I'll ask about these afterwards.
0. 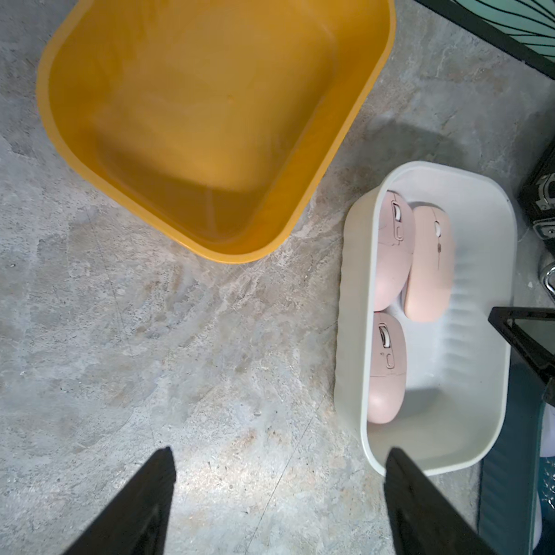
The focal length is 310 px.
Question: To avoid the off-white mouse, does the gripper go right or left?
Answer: left

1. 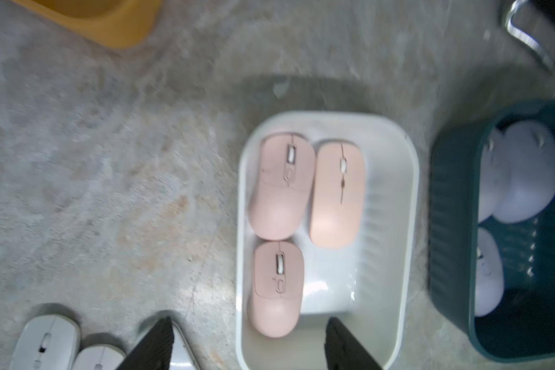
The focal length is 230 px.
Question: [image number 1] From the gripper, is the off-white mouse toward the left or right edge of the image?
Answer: left

